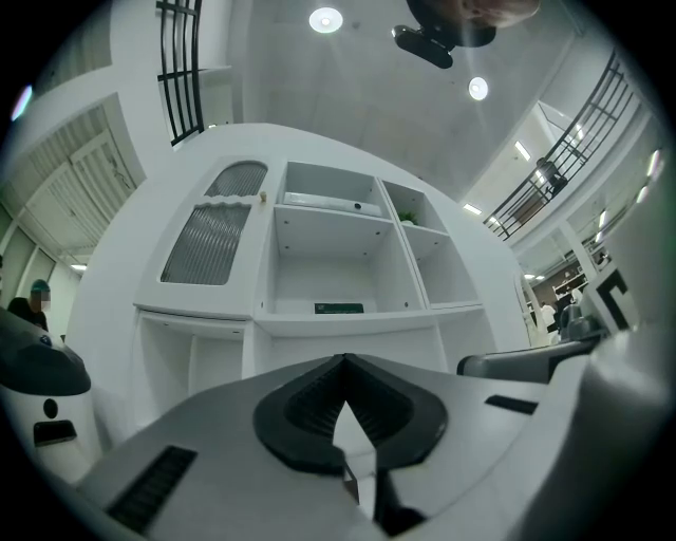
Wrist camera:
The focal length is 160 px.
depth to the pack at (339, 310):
0.47 meters.
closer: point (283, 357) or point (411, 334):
Point (283, 357).
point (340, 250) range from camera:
0.63 meters.
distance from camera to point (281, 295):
0.54 meters.
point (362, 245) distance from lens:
0.61 meters.
